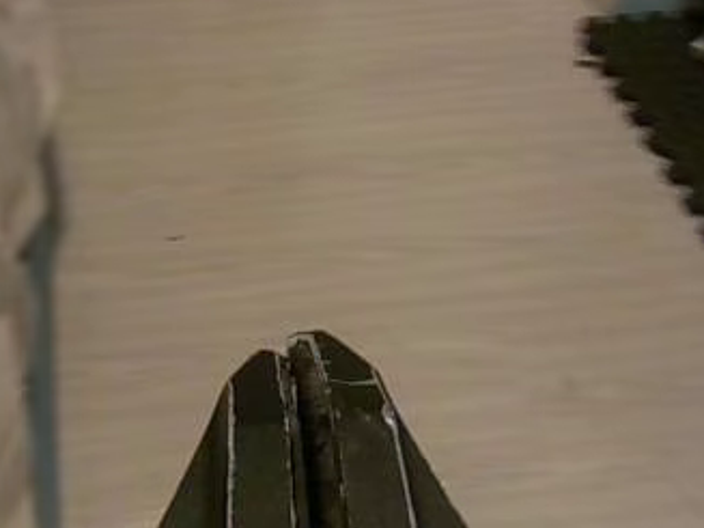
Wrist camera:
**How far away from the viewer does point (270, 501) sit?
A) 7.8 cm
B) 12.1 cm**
A

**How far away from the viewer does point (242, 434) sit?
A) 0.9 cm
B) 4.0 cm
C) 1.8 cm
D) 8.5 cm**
D

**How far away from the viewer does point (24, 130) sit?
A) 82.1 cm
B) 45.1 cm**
A

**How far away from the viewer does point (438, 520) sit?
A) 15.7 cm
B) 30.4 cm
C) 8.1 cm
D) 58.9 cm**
C

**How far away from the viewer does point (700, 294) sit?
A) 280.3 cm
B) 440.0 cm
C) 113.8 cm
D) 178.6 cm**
C

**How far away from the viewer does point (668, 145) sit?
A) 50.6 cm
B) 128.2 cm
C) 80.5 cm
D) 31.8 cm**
B

